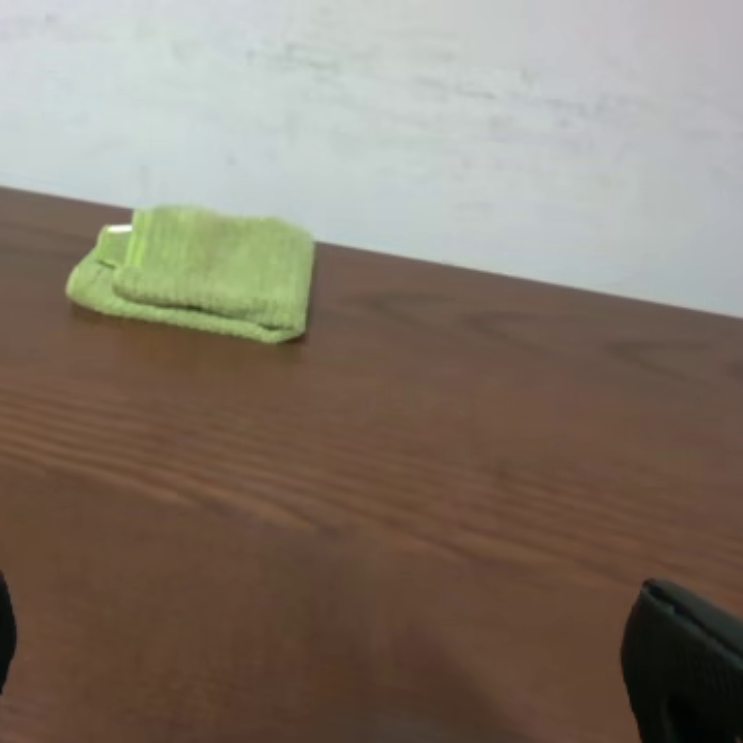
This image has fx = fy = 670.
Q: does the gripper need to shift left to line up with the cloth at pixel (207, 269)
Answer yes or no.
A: Yes.
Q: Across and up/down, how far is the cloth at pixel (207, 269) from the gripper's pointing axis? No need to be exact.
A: Left by 3 inches, down by 3 inches.
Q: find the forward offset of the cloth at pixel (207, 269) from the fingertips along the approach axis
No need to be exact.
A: 16 inches.
